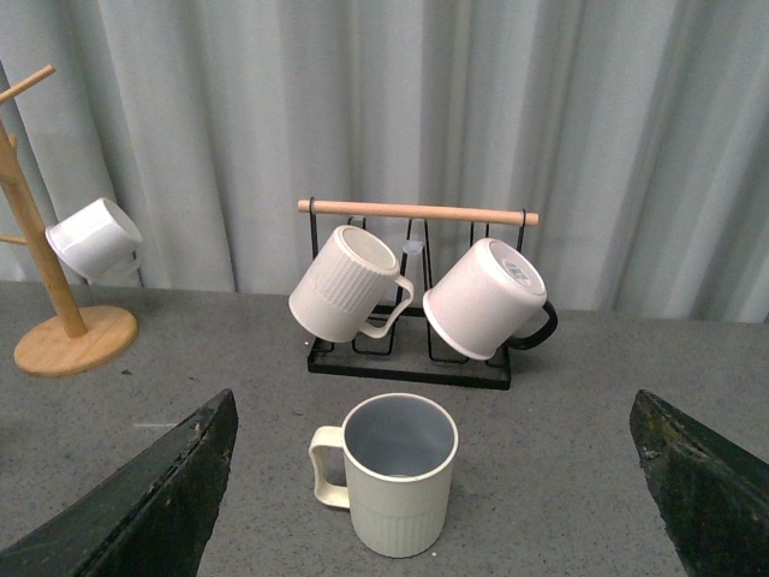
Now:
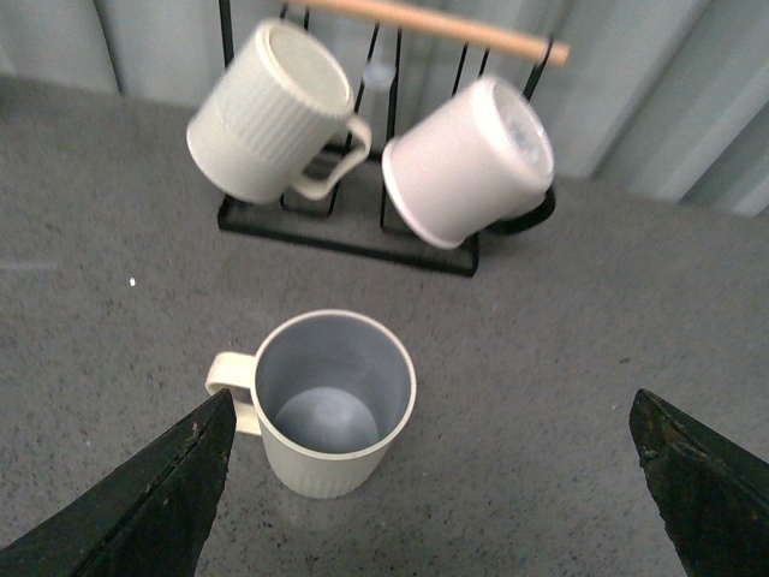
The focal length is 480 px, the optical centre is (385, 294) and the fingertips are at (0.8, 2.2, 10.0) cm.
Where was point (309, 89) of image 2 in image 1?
[369, 260]
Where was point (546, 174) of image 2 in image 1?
[540, 292]
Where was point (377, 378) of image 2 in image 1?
[433, 450]
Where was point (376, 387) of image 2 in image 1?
[433, 458]
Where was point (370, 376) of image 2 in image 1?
[428, 450]
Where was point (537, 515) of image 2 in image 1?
[590, 571]
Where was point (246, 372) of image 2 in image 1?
[337, 436]
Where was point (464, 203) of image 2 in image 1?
[484, 321]
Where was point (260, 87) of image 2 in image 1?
[338, 261]
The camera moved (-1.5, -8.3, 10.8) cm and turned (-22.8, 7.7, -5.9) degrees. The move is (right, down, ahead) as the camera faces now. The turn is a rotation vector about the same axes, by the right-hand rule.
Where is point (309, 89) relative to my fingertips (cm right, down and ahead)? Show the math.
Match in image 1: (369, 260)
Lens distortion: small
Corrected for the turn = (369, 260) rotated by (22.8, -7.7, 5.9) degrees = (312, 44)
Parallax in y = 44 − 89 = -45 px
Pixels from centre = 44 − 294 = -250 px
Depth = (focal length × move down − pixels from centre × move ahead) / parallax = (480 × (-8.3) − (-250) × 10.8) / (-45) = (-3984 − (-2700)) / (-45) = -1284 / (-45) = 28.5 cm
Right of the camera = (x − centre x) × depth / focal length = (309 − 385) × 28.5 / 480 = -4.5 cm
Down from the camera = (y − centre y) × depth / focal length = (89 − 294) × 28.5 / 480 = -12.2 cm
From the fingertips = (right, down, depth) − fingertips = (-4.5, -12.2, 28.5) − (0.8, 2.2, 10.0) = (-5.3, -14.4, 18.5) cm
Between the fingers? no
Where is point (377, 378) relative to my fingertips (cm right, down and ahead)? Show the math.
Match in image 1: (433, 450)
Lens distortion: small
Corrected for the turn = (433, 450) rotated by (22.8, -7.7, 5.9) degrees = (361, 254)
Parallax in y = 254 − 378 = -124 px
Pixels from centre = 254 − 294 = -40 px
Depth = (focal length × move down − pixels from centre × move ahead) / parallax = (480 × (-8.3) − (-40) × 10.8) / (-124) = (-3984 − (-432)) / (-124) = -3552 / (-124) = 28.6 cm
Right of the camera = (x − centre x) × depth / focal length = (377 − 385) × 28.6 / 480 = -0.5 cm
Down from the camera = (y − centre y) × depth / focal length = (378 − 294) × 28.6 / 480 = 5.0 cm
From the fingertips = (right, down, depth) − fingertips = (-0.5, 5.0, 28.6) − (0.8, 2.2, 10.0) = (-1.3, 2.8, 18.6) cm
Between the fingers? no
